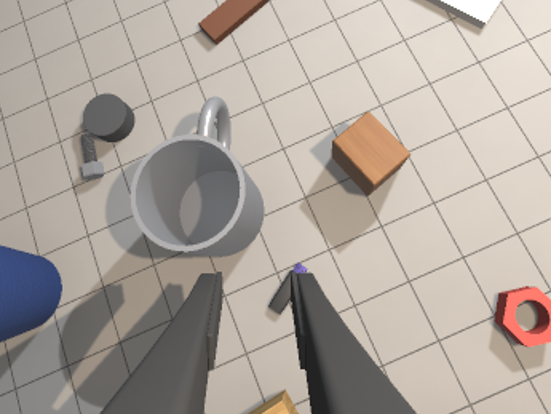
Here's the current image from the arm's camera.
What is the depth value of the block @ (368, 152), in inches? Roughly is fine. Leave out the unit.

12

how far is it the nut @ (543, 310) to the mug @ (198, 191)
(Unit: inches) Roughly is fine. Leave out the unit.

10

In this picture, how far from the camera is the mug @ (198, 191), in inches? Roughly is fine. Leave out the unit.

14

What's the depth to the nut @ (543, 310), in inches? Roughly is fine. Leave out the unit.

13

Does the bolt @ (90, 159) sit beyond the 30 inches mark from the camera?

No.

What's the camera depth reading for the plug @ (283, 291), in inches? Roughly is fine. Leave out the unit.

14

What is the direct line distance between the block @ (368, 152) and the plug @ (283, 291), in inches? Roughly is fine. Leave out the unit.

4

